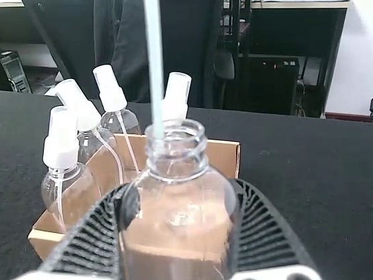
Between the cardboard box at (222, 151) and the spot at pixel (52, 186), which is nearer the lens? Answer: spot at pixel (52, 186)
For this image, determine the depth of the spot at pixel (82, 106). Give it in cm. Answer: 26.2
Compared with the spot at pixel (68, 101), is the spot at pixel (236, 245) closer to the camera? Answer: Yes.
